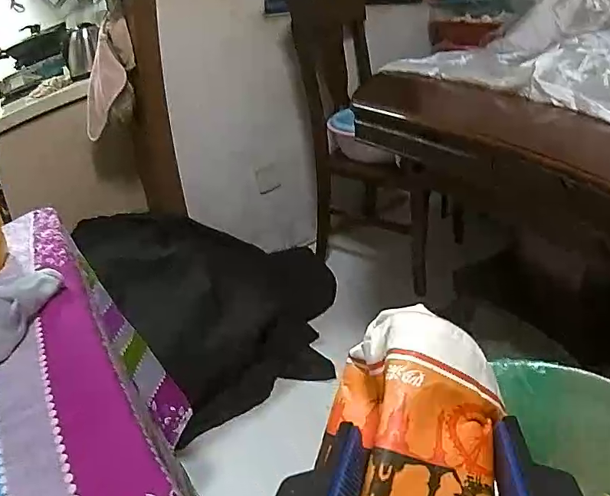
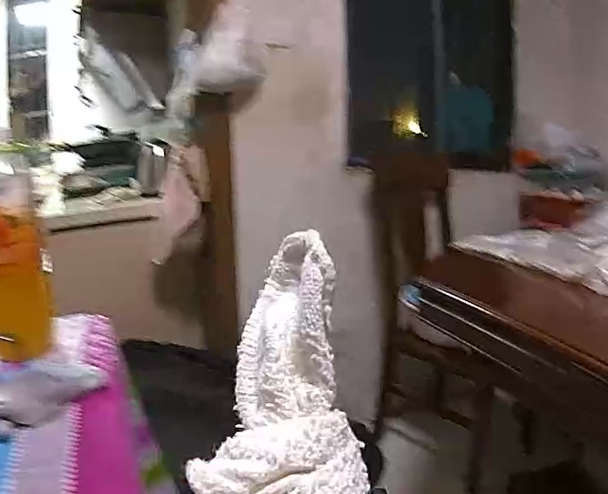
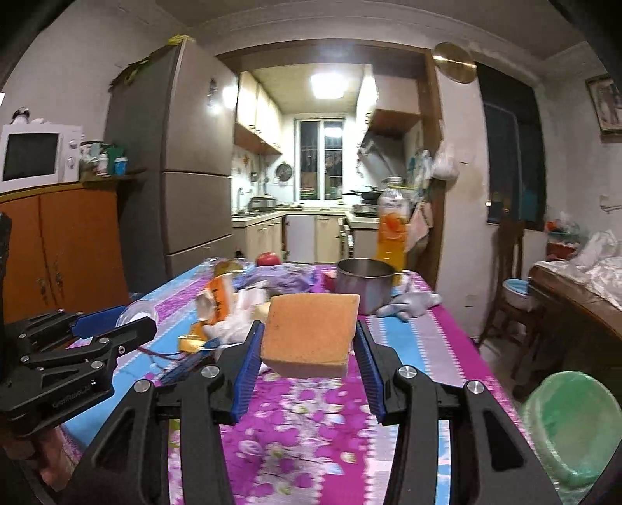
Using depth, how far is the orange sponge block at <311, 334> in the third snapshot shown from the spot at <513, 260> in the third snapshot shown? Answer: 1.88 meters
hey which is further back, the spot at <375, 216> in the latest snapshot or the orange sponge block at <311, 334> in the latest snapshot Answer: the spot at <375, 216> in the latest snapshot
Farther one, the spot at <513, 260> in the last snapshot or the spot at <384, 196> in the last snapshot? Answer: the spot at <513, 260> in the last snapshot
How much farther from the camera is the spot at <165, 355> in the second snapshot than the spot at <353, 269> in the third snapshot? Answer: 1.10 meters
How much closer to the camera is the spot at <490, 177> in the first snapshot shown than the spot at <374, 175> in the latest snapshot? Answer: 2.40 meters
